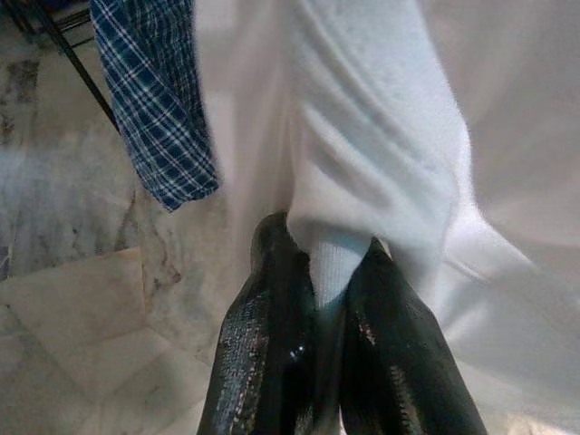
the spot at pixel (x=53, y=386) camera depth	756 millimetres
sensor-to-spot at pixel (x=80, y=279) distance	840 millimetres
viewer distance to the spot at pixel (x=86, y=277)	841 millimetres
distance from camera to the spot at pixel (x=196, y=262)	847 millimetres
